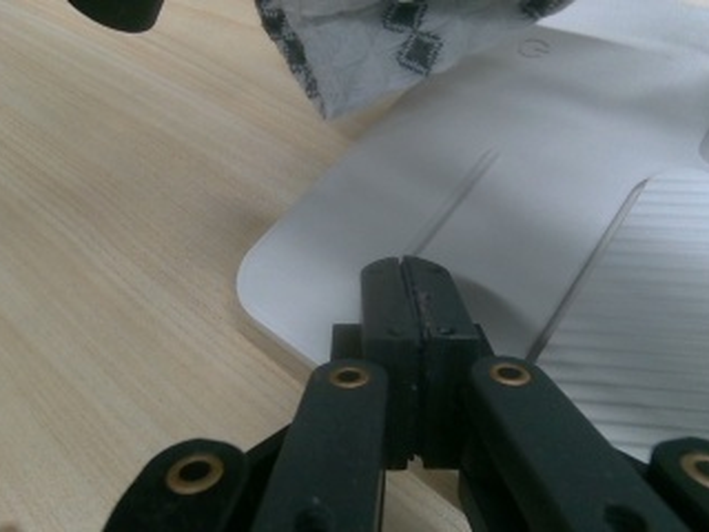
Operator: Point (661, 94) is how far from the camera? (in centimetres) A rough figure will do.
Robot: That's 14 centimetres.
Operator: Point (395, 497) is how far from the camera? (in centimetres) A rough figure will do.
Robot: That's 10 centimetres.
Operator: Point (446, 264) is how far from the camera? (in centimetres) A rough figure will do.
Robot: That's 12 centimetres.
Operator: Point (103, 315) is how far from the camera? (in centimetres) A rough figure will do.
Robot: That's 14 centimetres.
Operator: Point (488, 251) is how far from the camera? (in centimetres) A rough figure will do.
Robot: That's 12 centimetres.
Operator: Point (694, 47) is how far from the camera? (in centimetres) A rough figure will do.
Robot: That's 15 centimetres.
